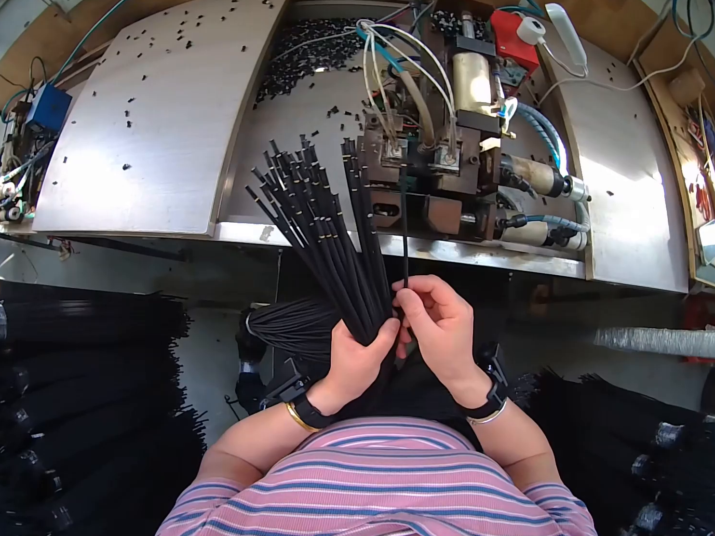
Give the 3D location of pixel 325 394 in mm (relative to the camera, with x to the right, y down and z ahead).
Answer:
(-36, 146, 318)

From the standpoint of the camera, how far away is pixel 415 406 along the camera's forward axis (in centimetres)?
44.3

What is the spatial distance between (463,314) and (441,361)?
5.4 cm

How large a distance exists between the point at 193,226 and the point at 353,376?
0.26m

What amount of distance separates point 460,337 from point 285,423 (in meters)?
0.25

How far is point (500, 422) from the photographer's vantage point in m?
0.29

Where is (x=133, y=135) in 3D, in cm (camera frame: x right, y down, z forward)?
(-36.8, -22.2, 34.6)

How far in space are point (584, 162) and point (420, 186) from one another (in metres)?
0.29

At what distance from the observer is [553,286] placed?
872 millimetres

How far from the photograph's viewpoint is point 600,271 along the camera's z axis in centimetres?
31.8

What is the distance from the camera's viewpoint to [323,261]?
0.25m

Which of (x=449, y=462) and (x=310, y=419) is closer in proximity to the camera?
(x=449, y=462)

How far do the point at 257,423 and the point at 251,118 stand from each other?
499 mm

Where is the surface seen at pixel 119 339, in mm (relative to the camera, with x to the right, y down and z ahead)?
(-513, 151, 471)

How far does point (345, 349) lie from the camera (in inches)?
12.19

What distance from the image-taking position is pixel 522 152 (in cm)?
45.6

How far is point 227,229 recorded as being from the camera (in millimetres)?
350

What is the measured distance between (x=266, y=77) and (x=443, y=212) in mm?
448

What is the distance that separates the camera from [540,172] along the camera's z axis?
0.27 meters
